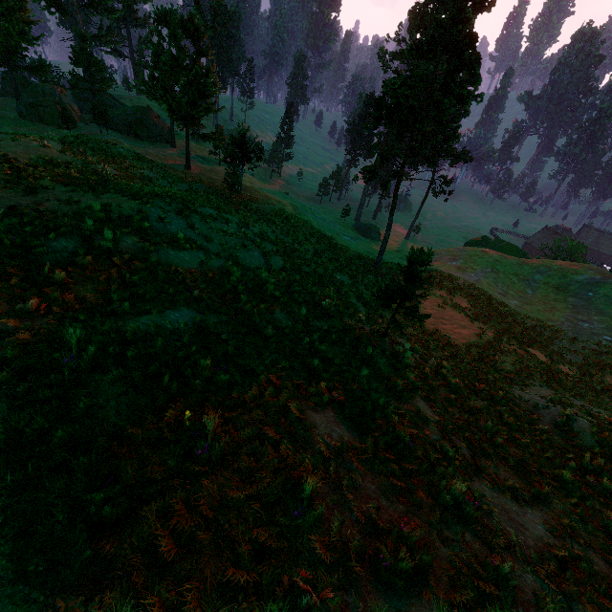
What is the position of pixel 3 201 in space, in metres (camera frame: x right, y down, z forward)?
(-9.53, -3.30, 9.63)

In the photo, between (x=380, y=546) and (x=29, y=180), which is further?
(x=29, y=180)

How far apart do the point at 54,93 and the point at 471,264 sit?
198 ft

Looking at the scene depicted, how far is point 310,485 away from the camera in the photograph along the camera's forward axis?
3.62 meters

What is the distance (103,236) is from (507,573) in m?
11.6

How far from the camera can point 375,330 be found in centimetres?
1216

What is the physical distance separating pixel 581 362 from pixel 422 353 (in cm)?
2089

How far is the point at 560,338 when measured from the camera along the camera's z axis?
28578 millimetres

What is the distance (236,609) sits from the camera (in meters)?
2.71

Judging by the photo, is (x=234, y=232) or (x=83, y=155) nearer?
(x=234, y=232)

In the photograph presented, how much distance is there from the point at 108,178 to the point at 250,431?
1588 centimetres

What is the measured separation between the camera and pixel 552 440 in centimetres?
1006

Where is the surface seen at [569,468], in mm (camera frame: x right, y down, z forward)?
(7190, 4424, 8352)

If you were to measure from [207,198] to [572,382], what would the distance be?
2928 centimetres

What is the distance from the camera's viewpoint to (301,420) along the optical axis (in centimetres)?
529

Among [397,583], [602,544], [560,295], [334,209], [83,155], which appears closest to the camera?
[397,583]

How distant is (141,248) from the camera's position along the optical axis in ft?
32.7

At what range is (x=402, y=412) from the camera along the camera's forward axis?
7148mm

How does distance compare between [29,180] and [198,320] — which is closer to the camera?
[198,320]

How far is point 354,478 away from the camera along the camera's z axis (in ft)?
15.5

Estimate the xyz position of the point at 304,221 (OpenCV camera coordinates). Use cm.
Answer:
(-16, -969, 3503)

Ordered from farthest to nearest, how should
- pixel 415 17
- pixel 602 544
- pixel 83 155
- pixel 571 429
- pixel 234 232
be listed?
pixel 415 17 → pixel 83 155 → pixel 234 232 → pixel 571 429 → pixel 602 544

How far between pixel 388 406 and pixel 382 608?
4.48m
